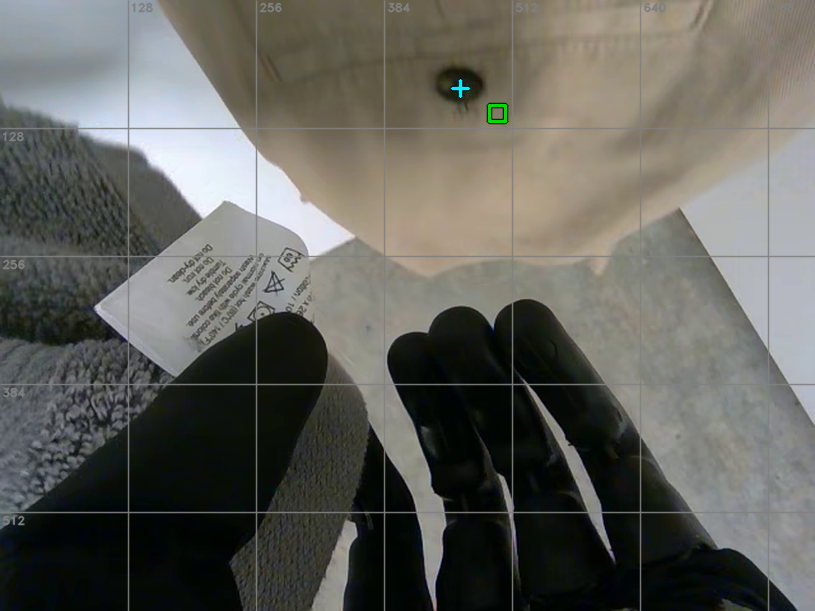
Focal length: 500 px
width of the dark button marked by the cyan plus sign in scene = 1.5 cm
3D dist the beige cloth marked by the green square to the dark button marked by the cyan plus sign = 1.9 cm
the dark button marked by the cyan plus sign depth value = 16.7 cm
